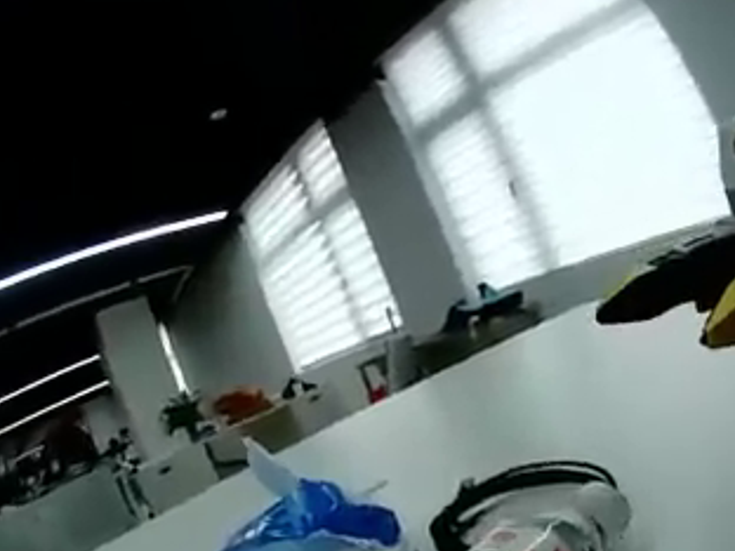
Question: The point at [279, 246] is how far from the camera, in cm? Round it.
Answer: The distance between the lens and the point at [279, 246] is 498 cm.

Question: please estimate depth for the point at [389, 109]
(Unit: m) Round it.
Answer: Looking through the camera, the point at [389, 109] is about 3.40 m away.

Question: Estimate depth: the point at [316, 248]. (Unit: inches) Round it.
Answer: Seen from the camera, the point at [316, 248] lies at a depth of 176 in.

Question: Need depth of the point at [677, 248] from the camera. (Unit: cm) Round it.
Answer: From the viewpoint of this photo, the point at [677, 248] is 27 cm away.

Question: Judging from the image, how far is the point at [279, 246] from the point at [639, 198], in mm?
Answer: The point at [279, 246] and the point at [639, 198] are 3549 mm apart.

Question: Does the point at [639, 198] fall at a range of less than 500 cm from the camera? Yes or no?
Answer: yes

